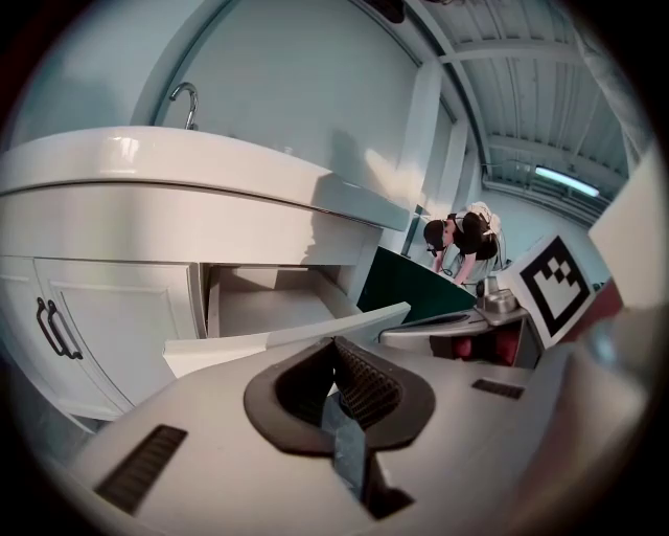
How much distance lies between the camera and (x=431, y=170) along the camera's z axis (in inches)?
55.37

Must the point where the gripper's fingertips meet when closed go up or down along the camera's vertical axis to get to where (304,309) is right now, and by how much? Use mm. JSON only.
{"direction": "down", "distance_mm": 45}

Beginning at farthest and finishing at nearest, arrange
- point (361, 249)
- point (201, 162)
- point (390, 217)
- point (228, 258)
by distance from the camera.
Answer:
point (361, 249), point (390, 217), point (228, 258), point (201, 162)

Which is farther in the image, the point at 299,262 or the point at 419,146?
the point at 419,146

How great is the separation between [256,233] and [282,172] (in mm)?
82

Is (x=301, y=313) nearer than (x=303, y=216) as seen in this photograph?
No

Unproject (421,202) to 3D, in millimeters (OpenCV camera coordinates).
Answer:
(933, -665, 1499)

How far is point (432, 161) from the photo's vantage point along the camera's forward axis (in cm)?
136.7

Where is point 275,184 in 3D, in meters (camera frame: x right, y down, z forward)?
(-0.060, -0.081, 0.145)

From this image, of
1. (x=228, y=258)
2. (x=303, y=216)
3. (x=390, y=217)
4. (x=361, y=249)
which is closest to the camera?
(x=228, y=258)

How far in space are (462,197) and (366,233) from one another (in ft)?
9.254

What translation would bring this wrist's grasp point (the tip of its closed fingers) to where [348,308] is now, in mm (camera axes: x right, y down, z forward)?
(23, 41, 224)

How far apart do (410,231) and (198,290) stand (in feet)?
6.965

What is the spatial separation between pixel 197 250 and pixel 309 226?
149 mm

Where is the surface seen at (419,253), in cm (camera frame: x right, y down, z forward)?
(114.6, -14.7, 196.9)

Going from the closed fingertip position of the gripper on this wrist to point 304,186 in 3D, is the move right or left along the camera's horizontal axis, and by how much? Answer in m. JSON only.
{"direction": "left", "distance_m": 0.041}

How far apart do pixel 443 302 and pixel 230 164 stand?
1.717 feet

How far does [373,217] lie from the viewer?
24.4 centimetres

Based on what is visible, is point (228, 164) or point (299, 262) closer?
point (228, 164)

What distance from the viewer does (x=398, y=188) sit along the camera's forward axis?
1.119 metres

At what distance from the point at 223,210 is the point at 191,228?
0.040m

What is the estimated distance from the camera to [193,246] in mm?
144

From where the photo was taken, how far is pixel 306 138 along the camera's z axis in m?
0.660

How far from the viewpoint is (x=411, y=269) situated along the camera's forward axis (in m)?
0.426

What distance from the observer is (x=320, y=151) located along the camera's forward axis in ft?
2.389

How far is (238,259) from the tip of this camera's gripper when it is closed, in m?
0.161

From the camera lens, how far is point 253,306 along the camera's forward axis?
0.942 ft
